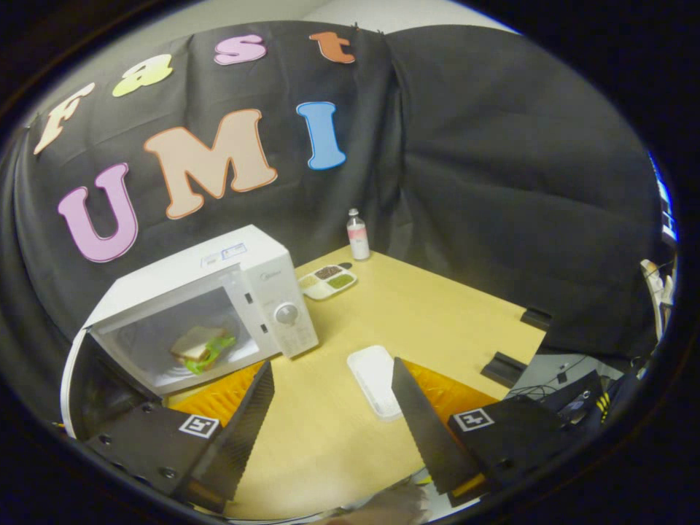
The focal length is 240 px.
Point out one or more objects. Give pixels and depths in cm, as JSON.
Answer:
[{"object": "white tray", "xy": [375, 379], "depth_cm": 33.6}, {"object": "sandwich", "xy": [202, 348], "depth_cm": 37.1}, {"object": "microwave", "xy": [211, 305], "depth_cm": 57.6}]

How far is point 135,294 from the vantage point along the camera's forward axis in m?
0.287

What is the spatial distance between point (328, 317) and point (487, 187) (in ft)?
2.587

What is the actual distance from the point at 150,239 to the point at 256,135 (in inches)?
19.27

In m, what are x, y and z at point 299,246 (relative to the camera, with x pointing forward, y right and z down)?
(0.828, -0.181, -0.067)

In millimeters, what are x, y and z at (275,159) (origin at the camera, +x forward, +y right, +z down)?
(656, -227, -378)

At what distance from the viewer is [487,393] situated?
282mm

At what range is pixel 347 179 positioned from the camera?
0.840 meters

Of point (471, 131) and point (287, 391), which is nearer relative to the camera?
point (287, 391)

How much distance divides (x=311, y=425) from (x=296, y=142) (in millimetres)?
853

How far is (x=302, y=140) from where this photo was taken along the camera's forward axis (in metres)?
0.678

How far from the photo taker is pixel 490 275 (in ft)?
2.951

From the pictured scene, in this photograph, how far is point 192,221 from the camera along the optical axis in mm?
575

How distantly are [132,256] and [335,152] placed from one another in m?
0.803

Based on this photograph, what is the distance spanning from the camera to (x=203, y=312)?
551 mm

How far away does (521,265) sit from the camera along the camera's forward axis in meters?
0.764

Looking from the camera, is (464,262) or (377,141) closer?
(377,141)

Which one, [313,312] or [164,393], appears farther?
[313,312]
